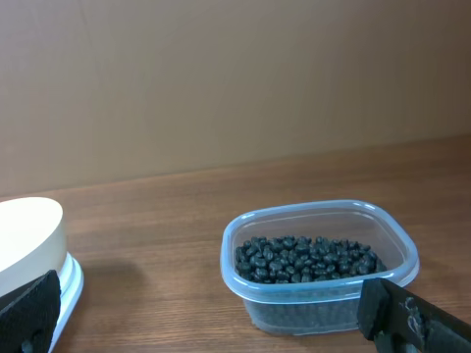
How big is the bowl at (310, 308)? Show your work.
Real size: about 15.2 cm
Opposite edges: (224, 279), (417, 255)
Size in pixels = sqrt((417 - 224)^2 + (279 - 255)^2) = 194 px
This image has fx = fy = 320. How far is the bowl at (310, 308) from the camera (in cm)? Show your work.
Distance = focal length * real size / size in pixels = 320 * 15.2 / 194 = 25.1 cm
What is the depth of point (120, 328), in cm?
31.7
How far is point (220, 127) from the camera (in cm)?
60.5
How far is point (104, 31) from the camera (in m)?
0.53
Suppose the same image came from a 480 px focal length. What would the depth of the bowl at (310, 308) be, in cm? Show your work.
Distance = focal length * real size / size in pixels = 480 * 15.2 / 194 = 37.6 cm
